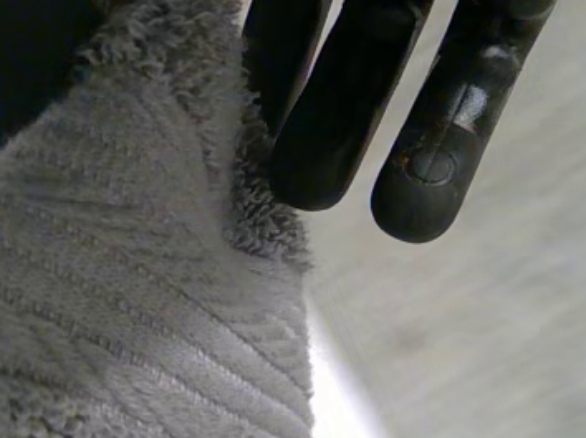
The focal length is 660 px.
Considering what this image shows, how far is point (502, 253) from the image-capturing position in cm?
58.1

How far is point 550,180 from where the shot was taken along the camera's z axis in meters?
0.57

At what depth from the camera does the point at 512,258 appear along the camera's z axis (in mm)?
577

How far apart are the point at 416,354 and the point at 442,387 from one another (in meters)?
0.04

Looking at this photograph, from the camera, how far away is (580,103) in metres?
0.56

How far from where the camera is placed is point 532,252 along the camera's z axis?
57.2 centimetres

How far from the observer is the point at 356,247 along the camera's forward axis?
0.63 m

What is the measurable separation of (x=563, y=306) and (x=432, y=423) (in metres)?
0.15

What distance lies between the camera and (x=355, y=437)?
1.894 feet

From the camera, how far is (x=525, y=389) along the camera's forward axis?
1.863 ft

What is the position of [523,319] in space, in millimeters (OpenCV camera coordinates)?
(192, 85, 571)

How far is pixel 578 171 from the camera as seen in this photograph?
56.2 centimetres

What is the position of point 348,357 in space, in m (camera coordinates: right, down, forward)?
(0.051, 0.131, 0.626)

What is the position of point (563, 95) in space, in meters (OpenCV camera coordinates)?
(0.223, -0.103, 0.570)
